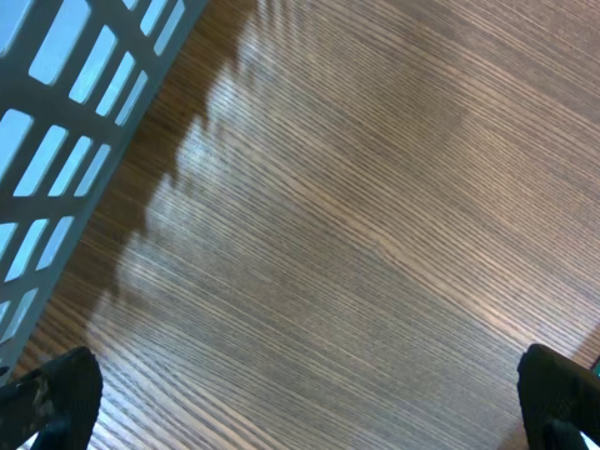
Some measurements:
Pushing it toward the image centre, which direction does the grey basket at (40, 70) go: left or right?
right
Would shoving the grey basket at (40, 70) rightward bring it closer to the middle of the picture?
yes
